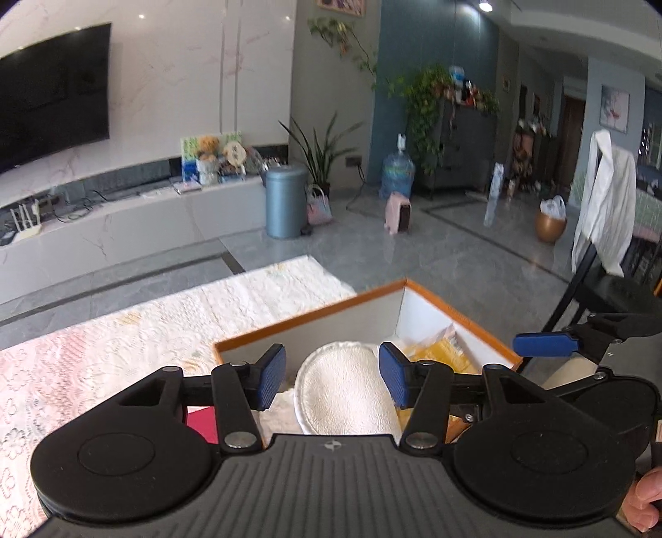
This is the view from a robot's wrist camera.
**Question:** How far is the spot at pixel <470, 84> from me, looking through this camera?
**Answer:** 242.6 cm

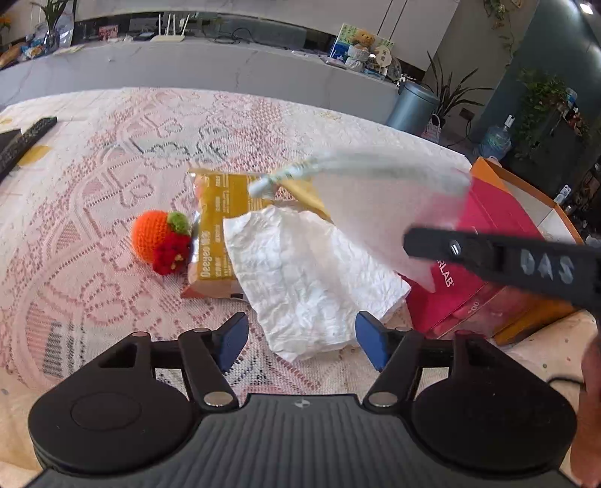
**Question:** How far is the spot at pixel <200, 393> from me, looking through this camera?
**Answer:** 6.0 cm

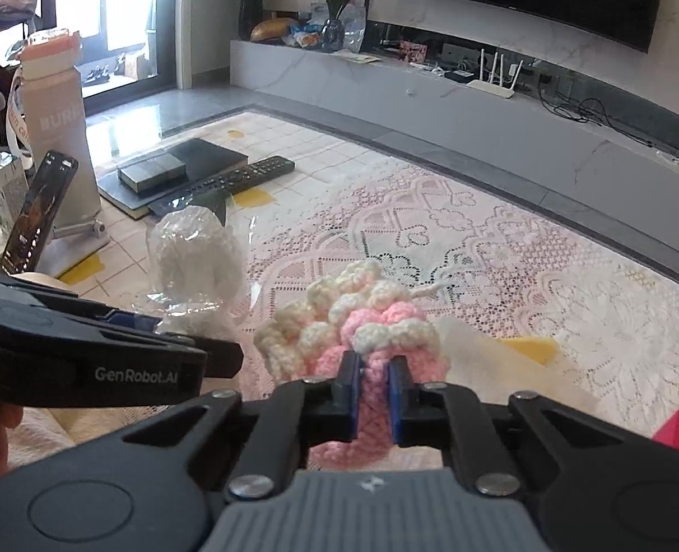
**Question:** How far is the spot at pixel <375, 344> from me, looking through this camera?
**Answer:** 13.3 cm

